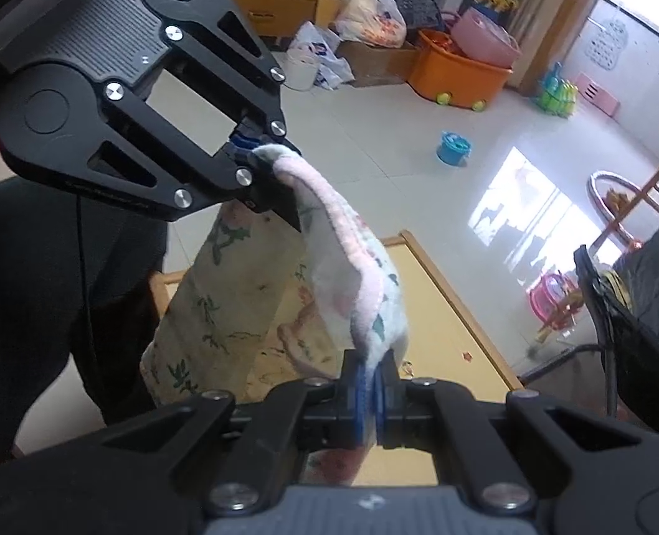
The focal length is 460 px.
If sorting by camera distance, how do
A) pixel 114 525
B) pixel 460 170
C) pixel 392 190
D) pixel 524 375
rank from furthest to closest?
pixel 460 170, pixel 392 190, pixel 524 375, pixel 114 525

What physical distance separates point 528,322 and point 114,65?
4.682ft

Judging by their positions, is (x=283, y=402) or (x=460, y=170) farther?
(x=460, y=170)

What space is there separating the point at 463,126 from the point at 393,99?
1.243 ft

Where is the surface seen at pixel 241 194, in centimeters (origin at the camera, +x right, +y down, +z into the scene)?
(-3.3, -2.7, 17.2)

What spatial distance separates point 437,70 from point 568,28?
53.87 inches

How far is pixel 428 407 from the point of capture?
4.09 inches

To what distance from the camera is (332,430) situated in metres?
0.098

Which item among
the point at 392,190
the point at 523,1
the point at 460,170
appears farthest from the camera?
the point at 523,1

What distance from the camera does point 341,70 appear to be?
194.7cm

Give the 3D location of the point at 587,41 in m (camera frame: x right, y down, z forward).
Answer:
(2.474, -2.204, 3.615)

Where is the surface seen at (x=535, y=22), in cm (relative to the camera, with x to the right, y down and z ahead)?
(132.7, -161.3, 251.8)

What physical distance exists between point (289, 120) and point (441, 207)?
0.658 meters

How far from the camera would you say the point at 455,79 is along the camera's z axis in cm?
217.1

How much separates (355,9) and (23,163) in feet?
6.771

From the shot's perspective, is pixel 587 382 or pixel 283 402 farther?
pixel 587 382

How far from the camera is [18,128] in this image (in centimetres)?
11.5

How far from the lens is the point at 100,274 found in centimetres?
39.2

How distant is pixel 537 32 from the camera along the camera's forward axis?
256.1 centimetres

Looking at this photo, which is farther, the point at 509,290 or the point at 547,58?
the point at 547,58

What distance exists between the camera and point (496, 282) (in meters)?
1.452

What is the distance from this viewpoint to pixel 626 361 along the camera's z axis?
0.714 m

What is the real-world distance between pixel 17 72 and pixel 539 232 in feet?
6.204
